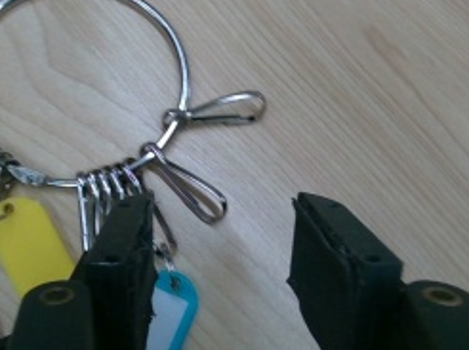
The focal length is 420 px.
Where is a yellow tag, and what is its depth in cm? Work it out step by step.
Pixel: (37, 263)
Edge pixels: (0, 258), (54, 229)
Size in the image = √((54 - 0)² + (258 - 229)²) = 61 px
Physical size ≈ 2.0 cm
Depth = focal length · physical size / size in the image = 420 · 2.0 / 61 = 13.8 cm
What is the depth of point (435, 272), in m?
0.16
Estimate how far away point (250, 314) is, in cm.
15.0
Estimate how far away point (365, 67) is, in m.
0.17
